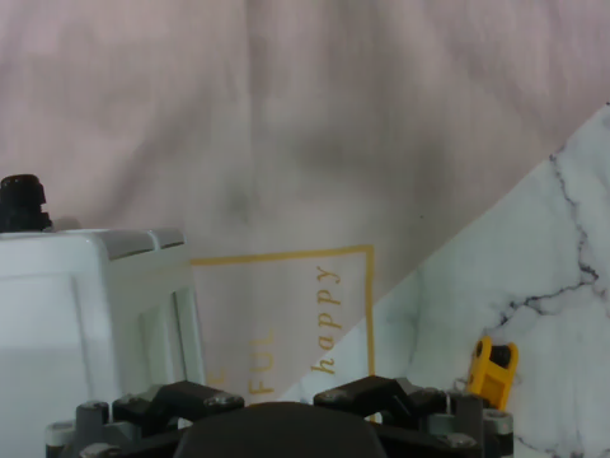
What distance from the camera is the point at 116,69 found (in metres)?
0.417

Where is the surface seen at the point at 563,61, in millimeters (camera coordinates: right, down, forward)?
(192, -124, 433)

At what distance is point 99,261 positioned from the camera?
20.3 cm

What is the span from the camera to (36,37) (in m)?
0.414

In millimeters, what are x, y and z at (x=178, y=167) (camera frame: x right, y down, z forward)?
(-93, -45, 419)

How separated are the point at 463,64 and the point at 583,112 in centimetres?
9.6

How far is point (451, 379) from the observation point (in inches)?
16.85

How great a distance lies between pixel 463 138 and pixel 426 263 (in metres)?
0.097

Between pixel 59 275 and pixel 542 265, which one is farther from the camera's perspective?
pixel 542 265

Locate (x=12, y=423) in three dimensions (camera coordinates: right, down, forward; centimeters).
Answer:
(-10.4, 6.9, 20.2)

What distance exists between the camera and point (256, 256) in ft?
1.383

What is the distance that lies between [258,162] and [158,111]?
8.2 cm

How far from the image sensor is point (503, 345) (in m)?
0.429

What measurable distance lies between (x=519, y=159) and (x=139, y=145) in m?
0.280

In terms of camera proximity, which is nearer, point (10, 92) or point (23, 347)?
point (23, 347)

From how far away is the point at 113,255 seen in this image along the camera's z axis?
218mm

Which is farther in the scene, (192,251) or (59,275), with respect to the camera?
(192,251)

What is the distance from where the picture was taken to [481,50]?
0.430m

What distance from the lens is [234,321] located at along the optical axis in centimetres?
42.1

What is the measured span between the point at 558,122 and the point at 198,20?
27.6 cm

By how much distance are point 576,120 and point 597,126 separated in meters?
0.017
